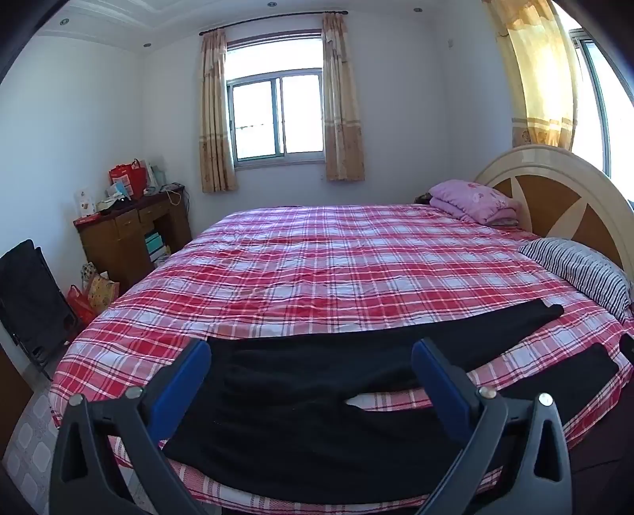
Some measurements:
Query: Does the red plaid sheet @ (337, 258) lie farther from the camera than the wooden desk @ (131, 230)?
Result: No
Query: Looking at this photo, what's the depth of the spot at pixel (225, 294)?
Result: ~2.1 feet
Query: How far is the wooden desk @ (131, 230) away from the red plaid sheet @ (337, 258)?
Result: ~5.7 feet
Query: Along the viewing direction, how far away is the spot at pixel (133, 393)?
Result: ~0.2 feet
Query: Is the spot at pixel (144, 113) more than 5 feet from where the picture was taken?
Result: Yes
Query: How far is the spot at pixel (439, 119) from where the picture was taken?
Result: ~6.3 feet
